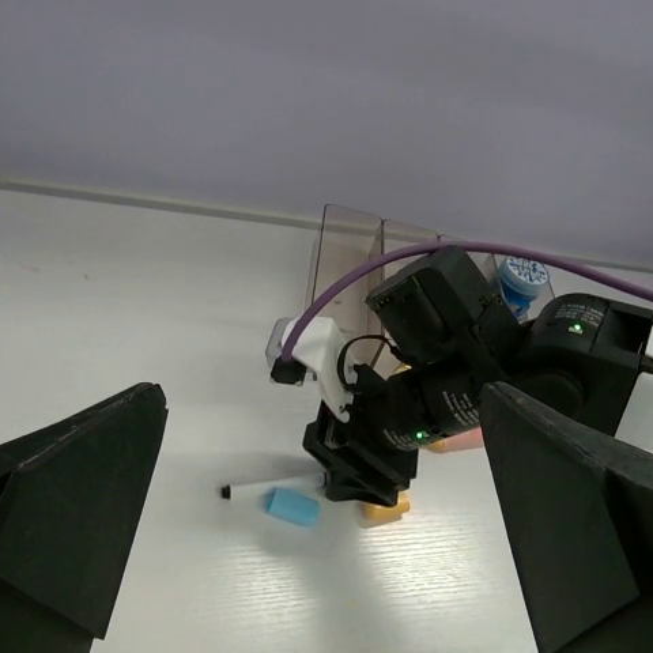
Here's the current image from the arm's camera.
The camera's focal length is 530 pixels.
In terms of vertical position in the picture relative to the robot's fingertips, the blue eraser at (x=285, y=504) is further down.
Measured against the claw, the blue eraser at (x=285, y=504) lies left.
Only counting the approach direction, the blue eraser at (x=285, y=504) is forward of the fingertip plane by 3.6 in.
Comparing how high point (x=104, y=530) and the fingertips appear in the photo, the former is lower.
